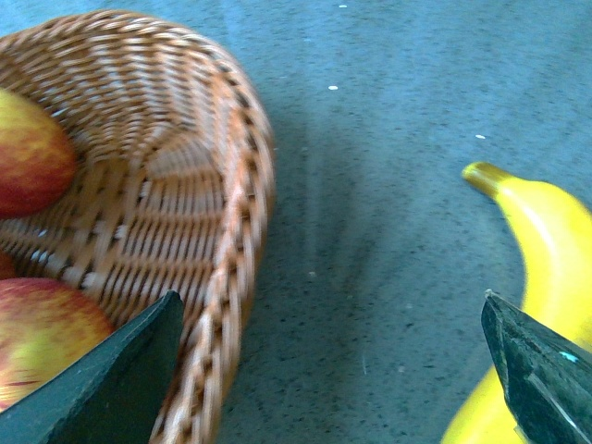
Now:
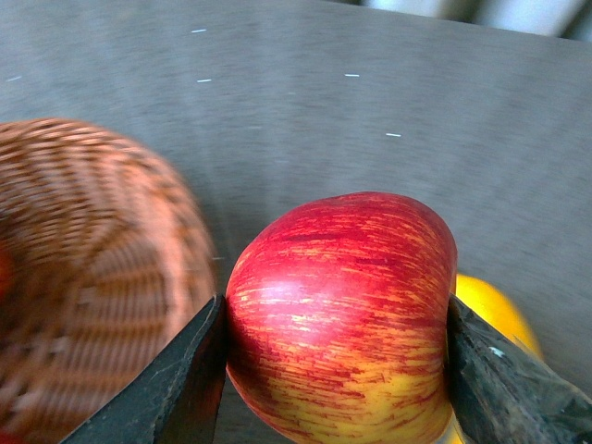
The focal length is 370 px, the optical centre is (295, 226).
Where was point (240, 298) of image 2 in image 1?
moved
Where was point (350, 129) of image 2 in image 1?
[409, 39]
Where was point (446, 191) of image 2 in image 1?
[514, 102]
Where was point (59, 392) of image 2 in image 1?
[124, 273]
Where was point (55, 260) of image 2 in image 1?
[115, 158]
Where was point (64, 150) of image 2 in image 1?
[123, 43]
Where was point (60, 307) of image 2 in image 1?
[121, 199]
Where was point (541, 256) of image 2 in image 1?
out of view
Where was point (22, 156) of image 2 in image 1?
[84, 51]
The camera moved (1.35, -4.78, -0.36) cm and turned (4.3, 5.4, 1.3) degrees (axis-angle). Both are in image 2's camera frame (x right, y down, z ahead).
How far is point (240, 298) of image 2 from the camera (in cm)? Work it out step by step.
Same point in image 1: it moved, so can't triangulate
Estimated depth ~ 9.3 cm
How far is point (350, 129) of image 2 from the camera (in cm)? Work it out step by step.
Same point in image 1: (409, 39)
Lens distortion: small
Corrected for the turn = (409, 39) rotated by (-4.3, -5.4, -1.3) degrees = (365, 74)
Shift in y = 74 - 129 = -55 px
Pixels from centre = 74 - 226 = -152 px
Depth = (focal length * move down - pixels from centre * move ahead) / shift = (370 * (-4.78) - (-152) * (-0.36)) / (-55) = (-1768.6 - 54.72) / (-55) = -1823.32 / (-55) = 33.2 cm
